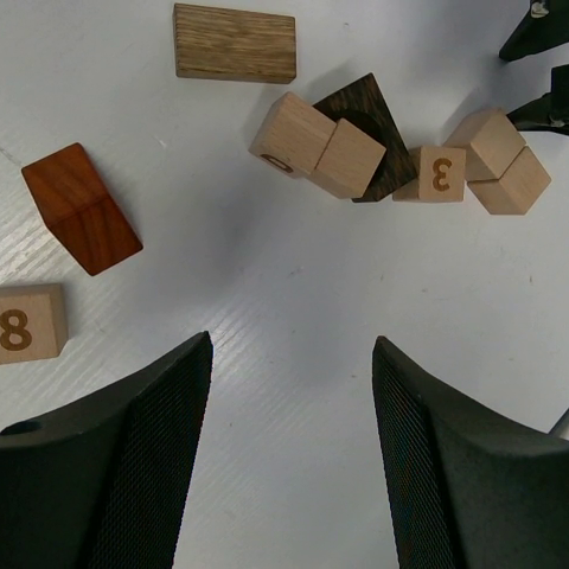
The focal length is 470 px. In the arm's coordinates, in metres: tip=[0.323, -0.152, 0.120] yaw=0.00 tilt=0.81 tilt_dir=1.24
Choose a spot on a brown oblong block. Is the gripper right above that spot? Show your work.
Brown oblong block: pixel (235, 43)
Spot straight below the gripper: (231, 294)
Error right in the picture ~ -0.001 m
Error up in the picture ~ 0.126 m
Picture right, in the arm's axes = (cos(yaw), sin(yaw)) = (cos(0.00), sin(0.00)) = (1.000, 0.000)
Picture up, in the arm's axes = (-sin(yaw), cos(yaw)) = (0.000, 1.000)
Move = error right * picture right + error up * picture up = -0.001 * (1.000, 0.000) + 0.126 * (0.000, 1.000) = (-0.001, 0.126) m
New position = tip + move = (0.323, -0.152) + (-0.001, 0.126) = (0.322, -0.026) m
Distance to move = sqrt((-0.001)**2 + 0.126**2) = 0.126 m
Lined up (within 0.02 m)? 0.126 >= 0.02, so no
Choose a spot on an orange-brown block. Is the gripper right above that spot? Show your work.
Orange-brown block: pixel (82, 209)
Spot straight below the gripper: (231, 294)
Error right in the picture ~ -0.070 m
Error up in the picture ~ 0.044 m
Picture right, in the arm's axes = (cos(yaw), sin(yaw)) = (cos(0.00), sin(0.00)) = (1.000, 0.000)
Picture up, in the arm's axes = (-sin(yaw), cos(yaw)) = (0.000, 1.000)
Move = error right * picture right + error up * picture up = -0.070 * (1.000, 0.000) + 0.044 * (0.000, 1.000) = (-0.070, 0.044) m
New position = tip + move = (0.323, -0.152) + (-0.070, 0.044) = (0.253, -0.108) m
Distance to move = sqrt((-0.070)**2 + 0.044**2) = 0.083 m
Lined up (within 0.02 m)? 0.083 >= 0.02, so no
